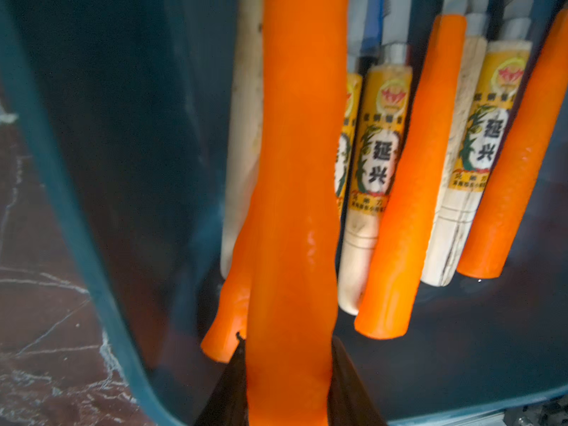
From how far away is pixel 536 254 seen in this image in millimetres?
157

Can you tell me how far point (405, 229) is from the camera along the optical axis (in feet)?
0.381

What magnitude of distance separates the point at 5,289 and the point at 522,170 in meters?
0.318

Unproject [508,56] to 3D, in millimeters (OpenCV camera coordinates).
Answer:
(104, -68, 108)

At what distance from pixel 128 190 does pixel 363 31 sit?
0.113m

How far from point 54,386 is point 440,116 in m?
0.298

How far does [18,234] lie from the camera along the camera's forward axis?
0.453ft

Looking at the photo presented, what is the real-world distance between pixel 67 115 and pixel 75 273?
0.427 ft

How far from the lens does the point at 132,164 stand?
8.5 centimetres

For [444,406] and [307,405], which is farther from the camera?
[444,406]

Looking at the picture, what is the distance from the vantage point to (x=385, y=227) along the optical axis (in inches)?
4.74

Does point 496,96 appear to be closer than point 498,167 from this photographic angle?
Yes

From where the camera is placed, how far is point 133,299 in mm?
84

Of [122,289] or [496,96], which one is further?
[496,96]

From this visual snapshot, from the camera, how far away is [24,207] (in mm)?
133

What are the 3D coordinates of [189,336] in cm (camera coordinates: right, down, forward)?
(-4.6, 5.7, 11.8)

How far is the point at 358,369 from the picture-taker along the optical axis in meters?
0.141
